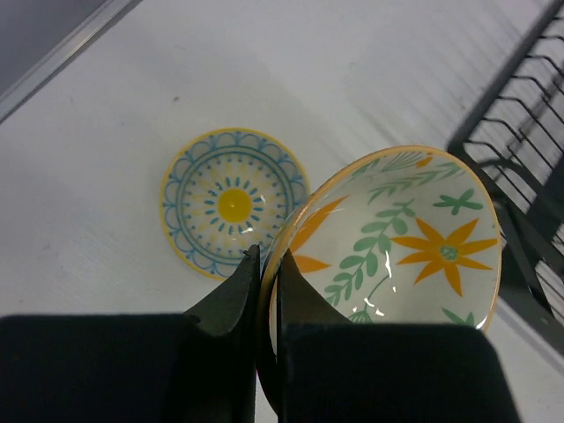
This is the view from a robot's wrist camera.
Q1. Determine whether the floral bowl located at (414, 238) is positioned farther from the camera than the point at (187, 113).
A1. no

